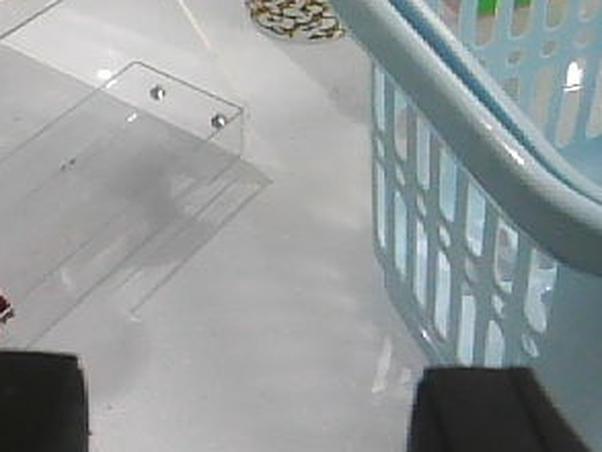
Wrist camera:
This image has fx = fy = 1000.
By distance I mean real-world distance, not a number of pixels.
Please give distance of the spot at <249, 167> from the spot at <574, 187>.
About 30.0cm.
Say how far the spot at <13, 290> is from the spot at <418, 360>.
About 19.9cm.
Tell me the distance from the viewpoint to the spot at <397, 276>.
About 47.0cm.
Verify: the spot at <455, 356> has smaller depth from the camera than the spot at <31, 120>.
Yes.
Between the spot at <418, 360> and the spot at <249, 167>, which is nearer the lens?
The spot at <418, 360>.
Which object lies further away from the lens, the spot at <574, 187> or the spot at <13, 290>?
The spot at <13, 290>.
